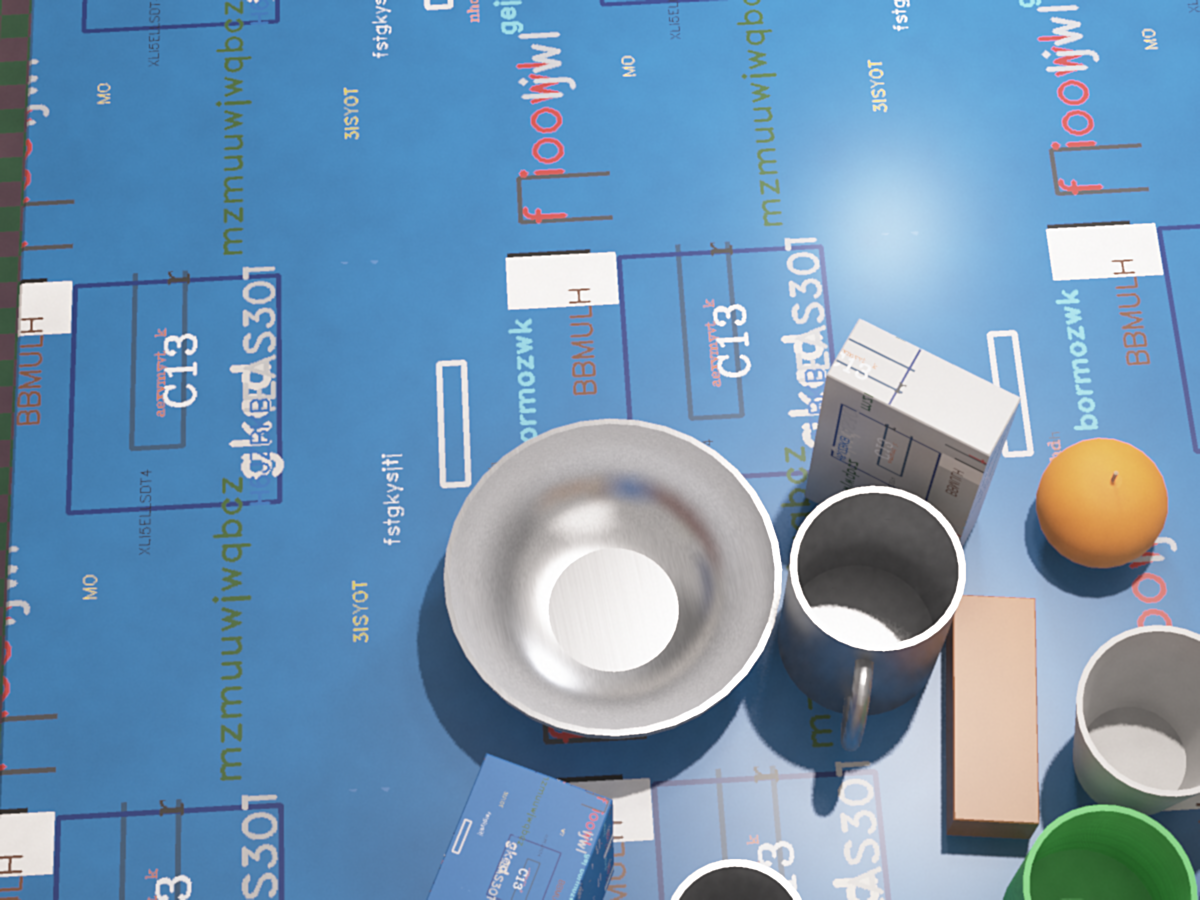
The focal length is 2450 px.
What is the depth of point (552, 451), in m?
1.377
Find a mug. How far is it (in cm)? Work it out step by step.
Position in the image: (868, 595)
Edge pixels: (785, 587), (942, 645)
Apparent size = sqrt((942 - 785)**2 + (645 - 587)**2) = 167 px
Physical size ~ 8.9 cm
Distance = focal length * physical size / apparent size = 2450 * 8.9 / 167 = 130.6 cm
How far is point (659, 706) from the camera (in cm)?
134.7
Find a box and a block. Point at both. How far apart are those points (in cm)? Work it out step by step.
Box: at (908, 427), depth ~ 126.4 cm
Block: at (992, 718), depth ~ 132.7 cm
Difference in the image plane ~ 16.6 cm
Depth difference = 132.7 - 126.4 = 6.3 cm
Straight-line distance = sqrt(difference in the image plane**2 + depth difference**2) = sqrt(16.6**2 + 6.3**2) = 17.8 cm
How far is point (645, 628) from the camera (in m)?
1.380
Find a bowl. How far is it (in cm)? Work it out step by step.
Position in the image: (612, 578)
Edge pixels: (444, 579), (780, 579)
Apparent size = 780 - 444 = 336 px
Physical size ~ 18.3 cm
Distance = focal length * physical size / apparent size = 2450 * 18.3 / 336 = 133.4 cm
